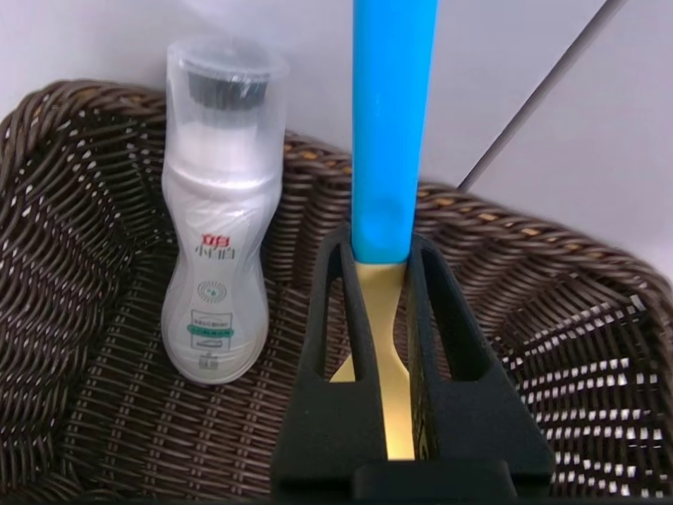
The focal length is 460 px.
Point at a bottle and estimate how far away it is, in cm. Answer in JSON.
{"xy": [226, 72], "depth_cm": 13.6}
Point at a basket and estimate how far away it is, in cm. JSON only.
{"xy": [50, 413], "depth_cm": 21.6}
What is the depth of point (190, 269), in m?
0.181
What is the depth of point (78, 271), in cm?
21.9
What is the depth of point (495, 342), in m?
0.284
